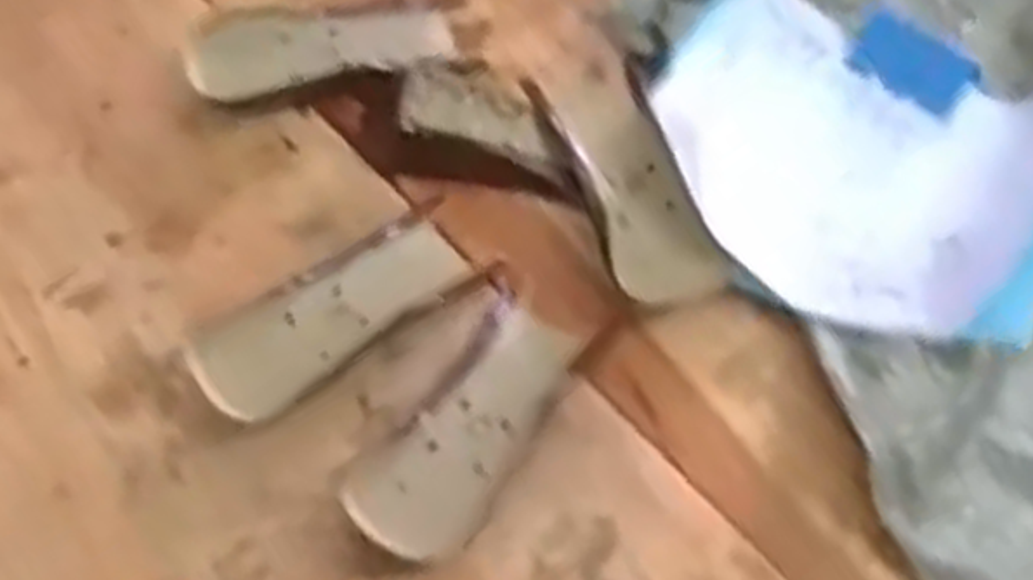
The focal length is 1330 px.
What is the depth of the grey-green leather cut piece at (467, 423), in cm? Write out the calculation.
Opposite edges: (563, 331), (375, 543)
True span ≈ 10.4 cm
Apparent span = √((563 - 375)² + (543 - 331)²) = 283 px
Distance = focal length · true span / apparent span = 1330 · 10.4 / 283 = 48.9 cm
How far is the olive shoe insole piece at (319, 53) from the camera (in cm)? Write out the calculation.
Opposite edges: (184, 70), (447, 15)
True span ≈ 11.6 cm
Apparent span = √((447 - 184)² + (70 - 15)²) = 269 px
Distance = focal length · true span / apparent span = 1330 · 11.6 / 269 = 57.4 cm
